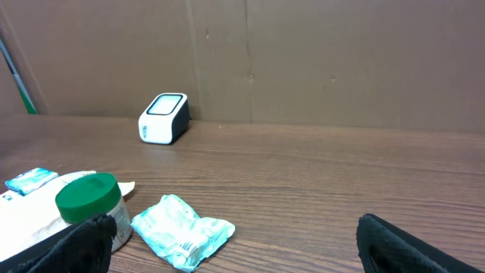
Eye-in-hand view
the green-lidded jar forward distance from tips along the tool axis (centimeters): 15.1
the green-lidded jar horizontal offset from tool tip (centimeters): left 17.3
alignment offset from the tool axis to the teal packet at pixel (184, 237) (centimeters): left 6.8 and down 16.2
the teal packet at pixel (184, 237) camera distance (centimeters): 29.3
